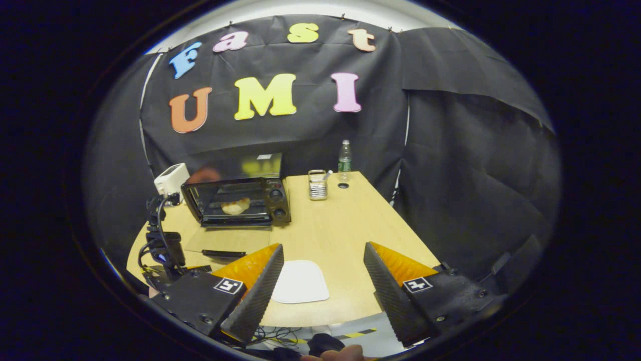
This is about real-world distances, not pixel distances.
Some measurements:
Straight-line distance, the spot at pixel x=248, y=121 to the spot at pixel x=330, y=210: 70.9 cm.
Straight-line distance, the spot at pixel x=397, y=189 to the spot at pixel x=215, y=212: 121.1 cm.
Straight-line distance, the spot at pixel x=302, y=273 to the spot at pixel x=362, y=182: 60.0 cm.
Behind the spot at pixel x=215, y=212, at a greater camera distance, sits the spot at pixel x=330, y=210, by 13.5 cm.
For the spot at pixel x=362, y=182 versus the spot at pixel x=358, y=157, the deeper object is the spot at pixel x=358, y=157.
The spot at pixel x=397, y=189 is at a depth of 117.1 cm.
In this image, the depth of the spot at pixel x=302, y=273 is roughly 34.1 cm.
